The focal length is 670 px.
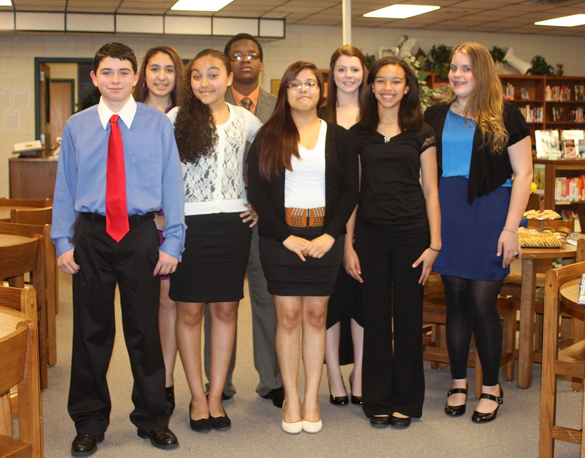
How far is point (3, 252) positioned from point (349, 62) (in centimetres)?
186

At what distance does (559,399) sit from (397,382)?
987 millimetres

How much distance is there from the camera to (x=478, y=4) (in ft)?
29.3

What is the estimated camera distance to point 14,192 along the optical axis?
800cm

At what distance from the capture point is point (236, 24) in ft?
31.6

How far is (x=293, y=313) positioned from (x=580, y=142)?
601 centimetres

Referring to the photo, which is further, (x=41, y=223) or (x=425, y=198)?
(x=41, y=223)

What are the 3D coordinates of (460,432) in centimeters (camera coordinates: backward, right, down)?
(-296, 74, 90)

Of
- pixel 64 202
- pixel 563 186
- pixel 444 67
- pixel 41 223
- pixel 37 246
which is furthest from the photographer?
pixel 444 67

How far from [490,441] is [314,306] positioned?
3.09 ft

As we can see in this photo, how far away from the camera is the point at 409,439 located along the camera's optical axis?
289 centimetres

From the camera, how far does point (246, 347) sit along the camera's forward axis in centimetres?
435

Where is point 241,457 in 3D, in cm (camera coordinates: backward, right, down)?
(-272, -21, 93)

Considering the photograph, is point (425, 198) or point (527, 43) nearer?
point (425, 198)

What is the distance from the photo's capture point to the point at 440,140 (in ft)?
10.0

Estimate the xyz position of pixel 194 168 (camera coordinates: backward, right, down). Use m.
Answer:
(-2.82, -0.41, -0.25)

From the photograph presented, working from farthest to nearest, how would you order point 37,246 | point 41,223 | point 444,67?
point 444,67 > point 41,223 > point 37,246

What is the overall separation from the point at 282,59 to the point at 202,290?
8.16 meters

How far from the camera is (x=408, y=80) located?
292cm

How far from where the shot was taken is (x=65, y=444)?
2838 millimetres

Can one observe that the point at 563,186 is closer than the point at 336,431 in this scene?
No

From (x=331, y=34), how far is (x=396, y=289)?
8.36 m

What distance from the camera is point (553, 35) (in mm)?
11688
